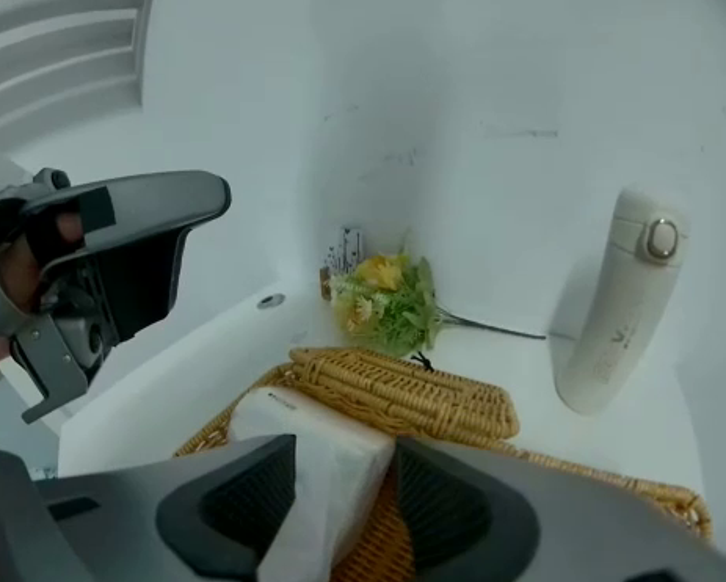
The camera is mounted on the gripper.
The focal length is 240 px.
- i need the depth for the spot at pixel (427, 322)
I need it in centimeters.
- 29.1 cm.
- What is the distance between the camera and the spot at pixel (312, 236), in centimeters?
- 46.7 cm.
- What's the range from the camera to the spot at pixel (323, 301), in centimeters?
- 46.0 cm.
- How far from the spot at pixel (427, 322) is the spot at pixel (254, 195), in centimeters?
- 48.6 cm.
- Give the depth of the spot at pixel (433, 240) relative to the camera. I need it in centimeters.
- 33.2 cm.
